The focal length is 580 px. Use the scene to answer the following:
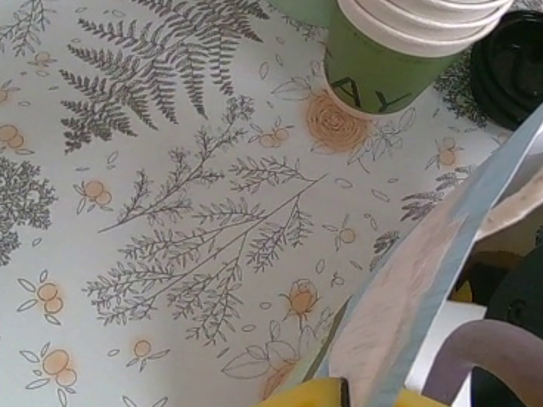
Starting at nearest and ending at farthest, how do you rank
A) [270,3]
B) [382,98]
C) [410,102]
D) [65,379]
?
[65,379] → [382,98] → [410,102] → [270,3]

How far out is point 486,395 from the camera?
114 mm

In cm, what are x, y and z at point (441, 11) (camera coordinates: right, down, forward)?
(7.7, -8.7, 25.2)

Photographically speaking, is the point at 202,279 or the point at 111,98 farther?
the point at 111,98

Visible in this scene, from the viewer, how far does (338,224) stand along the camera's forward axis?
1.153ft

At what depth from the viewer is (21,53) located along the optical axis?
363 mm

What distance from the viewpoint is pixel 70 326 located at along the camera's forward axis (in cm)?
31.8

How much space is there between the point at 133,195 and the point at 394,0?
7.24 inches

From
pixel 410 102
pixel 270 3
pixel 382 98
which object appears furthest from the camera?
pixel 270 3

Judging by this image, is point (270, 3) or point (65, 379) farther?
point (270, 3)

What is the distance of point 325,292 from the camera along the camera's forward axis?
0.338 metres

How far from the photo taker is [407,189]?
0.364 m

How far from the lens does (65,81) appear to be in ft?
1.185

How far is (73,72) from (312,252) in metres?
0.182

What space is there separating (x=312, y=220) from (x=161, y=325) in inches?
4.13

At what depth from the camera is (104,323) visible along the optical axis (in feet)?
1.052

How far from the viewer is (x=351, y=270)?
0.343m

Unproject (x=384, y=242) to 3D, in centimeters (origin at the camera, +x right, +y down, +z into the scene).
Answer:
(7.0, 2.4, 35.1)

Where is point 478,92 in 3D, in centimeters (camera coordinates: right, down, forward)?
(13.8, -7.4, 36.8)

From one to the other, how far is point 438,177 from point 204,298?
16.8 centimetres

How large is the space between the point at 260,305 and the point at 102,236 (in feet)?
0.317

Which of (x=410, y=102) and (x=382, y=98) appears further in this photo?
(x=410, y=102)

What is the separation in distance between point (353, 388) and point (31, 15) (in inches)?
14.18
